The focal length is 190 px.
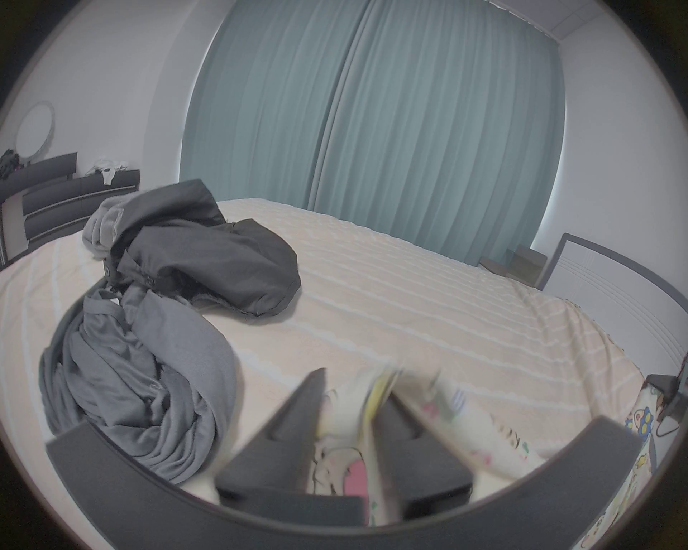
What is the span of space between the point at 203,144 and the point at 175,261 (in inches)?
79.84

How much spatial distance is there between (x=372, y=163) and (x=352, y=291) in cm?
112.5

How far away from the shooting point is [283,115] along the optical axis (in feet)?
3.578

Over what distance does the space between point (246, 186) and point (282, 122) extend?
23.87 inches

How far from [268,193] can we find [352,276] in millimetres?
1345

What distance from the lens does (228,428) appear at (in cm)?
9.8

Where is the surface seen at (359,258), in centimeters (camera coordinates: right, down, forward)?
(4.5, -4.7, 51.8)

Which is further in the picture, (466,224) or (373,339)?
(466,224)

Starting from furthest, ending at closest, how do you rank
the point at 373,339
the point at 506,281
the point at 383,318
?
the point at 506,281 → the point at 383,318 → the point at 373,339

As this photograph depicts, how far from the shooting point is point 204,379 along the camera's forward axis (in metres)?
0.103

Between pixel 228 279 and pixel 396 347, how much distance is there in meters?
0.226

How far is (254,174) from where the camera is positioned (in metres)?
1.333

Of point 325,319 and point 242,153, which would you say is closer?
point 325,319

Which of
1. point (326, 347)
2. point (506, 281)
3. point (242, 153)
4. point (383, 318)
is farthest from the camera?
point (242, 153)

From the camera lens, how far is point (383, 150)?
108.1 centimetres

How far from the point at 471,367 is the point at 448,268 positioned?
57.4 centimetres

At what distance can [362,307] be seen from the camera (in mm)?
305

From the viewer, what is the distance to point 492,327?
34.7 centimetres

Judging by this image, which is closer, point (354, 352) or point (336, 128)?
point (354, 352)

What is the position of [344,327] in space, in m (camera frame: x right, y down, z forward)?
(0.002, 0.072, 0.250)

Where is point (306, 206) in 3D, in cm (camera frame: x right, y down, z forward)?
(-28.1, -51.9, 134.2)

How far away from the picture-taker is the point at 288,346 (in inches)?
7.70

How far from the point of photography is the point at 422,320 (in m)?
0.312
